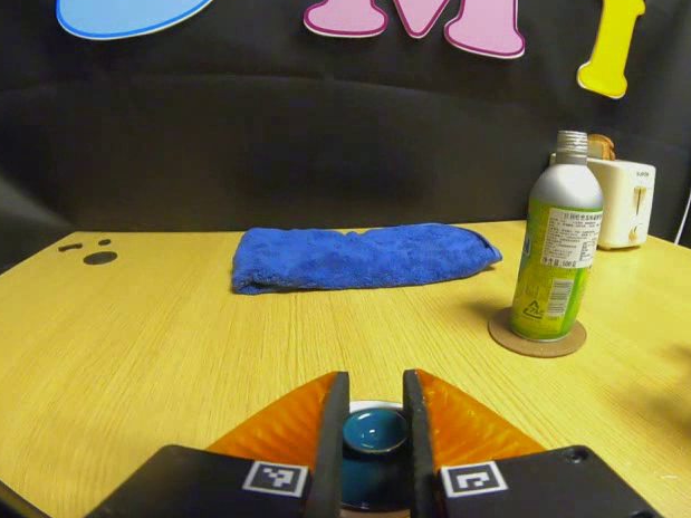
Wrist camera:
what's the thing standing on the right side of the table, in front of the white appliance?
it's a green and silver bottle with a label on it.

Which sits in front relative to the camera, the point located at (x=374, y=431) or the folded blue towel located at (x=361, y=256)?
The point located at (x=374, y=431) sits closer.

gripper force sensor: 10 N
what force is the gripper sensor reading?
it's reading 10 N.

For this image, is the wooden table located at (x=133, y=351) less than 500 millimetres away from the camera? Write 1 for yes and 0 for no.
1

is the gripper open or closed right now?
it's partly open, with a gap between the two fingers.

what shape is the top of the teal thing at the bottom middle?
round

